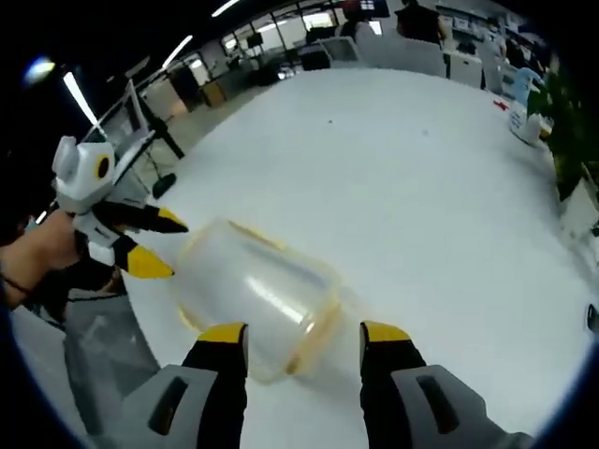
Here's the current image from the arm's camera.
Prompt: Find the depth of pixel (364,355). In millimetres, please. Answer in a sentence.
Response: From the look of it, pixel (364,355) is 75 mm from the camera.

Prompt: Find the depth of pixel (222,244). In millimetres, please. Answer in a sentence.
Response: From the look of it, pixel (222,244) is 296 mm from the camera.

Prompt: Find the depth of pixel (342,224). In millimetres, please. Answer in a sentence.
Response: From the look of it, pixel (342,224) is 253 mm from the camera.

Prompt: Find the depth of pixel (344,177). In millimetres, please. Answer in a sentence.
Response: From the look of it, pixel (344,177) is 297 mm from the camera.

